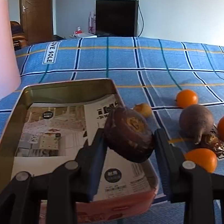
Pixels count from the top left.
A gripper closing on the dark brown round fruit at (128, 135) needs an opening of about 3.7 cm.
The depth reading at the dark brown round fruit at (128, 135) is 10.1 cm.
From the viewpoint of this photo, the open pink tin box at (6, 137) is 14.7 cm away.
